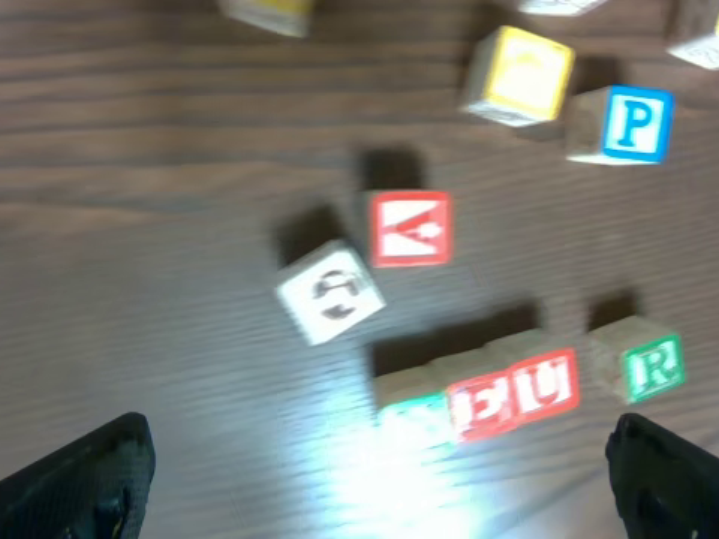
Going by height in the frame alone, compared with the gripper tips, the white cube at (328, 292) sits higher.
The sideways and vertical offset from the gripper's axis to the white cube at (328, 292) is 1.9 cm left and 2.3 cm down.
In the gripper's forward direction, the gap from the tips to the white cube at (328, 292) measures 10.2 cm.
